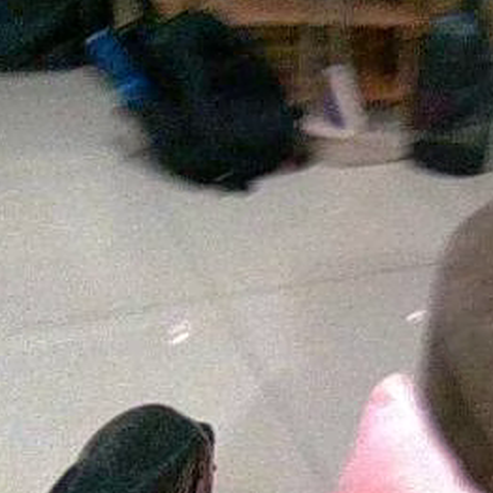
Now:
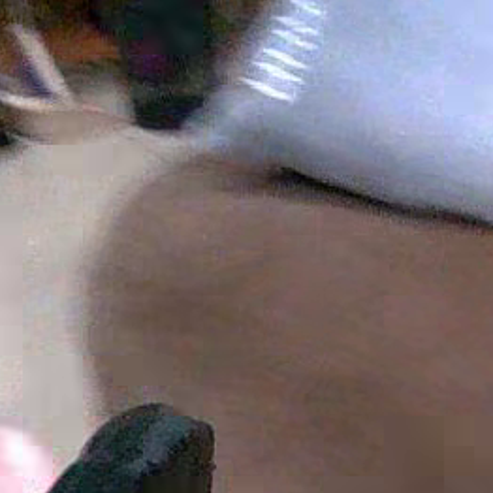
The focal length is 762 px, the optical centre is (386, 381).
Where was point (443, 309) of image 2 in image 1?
out of view
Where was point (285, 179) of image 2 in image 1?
out of view
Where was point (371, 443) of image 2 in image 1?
out of view
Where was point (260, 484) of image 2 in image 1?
out of view
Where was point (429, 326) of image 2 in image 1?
out of view
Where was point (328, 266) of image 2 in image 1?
out of view
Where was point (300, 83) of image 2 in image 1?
out of view
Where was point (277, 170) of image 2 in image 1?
out of view
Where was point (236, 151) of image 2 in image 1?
out of view
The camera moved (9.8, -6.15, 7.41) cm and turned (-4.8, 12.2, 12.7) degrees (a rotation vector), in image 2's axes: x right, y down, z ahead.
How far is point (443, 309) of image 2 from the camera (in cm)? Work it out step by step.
In image 1: out of view, so can't triangulate
Estimated depth ~ 44.4 cm
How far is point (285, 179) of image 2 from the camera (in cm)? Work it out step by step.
In image 1: out of view, so can't triangulate
Estimated depth ~ 55.6 cm
